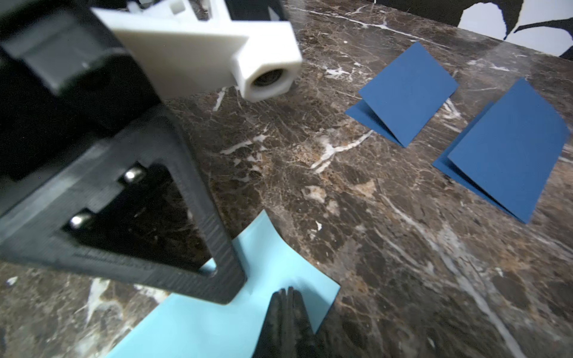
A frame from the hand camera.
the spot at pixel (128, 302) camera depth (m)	0.102
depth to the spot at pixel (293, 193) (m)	0.139
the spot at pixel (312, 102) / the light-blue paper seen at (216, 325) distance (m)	0.183
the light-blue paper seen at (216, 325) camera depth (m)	0.096
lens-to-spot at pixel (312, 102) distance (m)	0.199
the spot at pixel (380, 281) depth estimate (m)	0.108
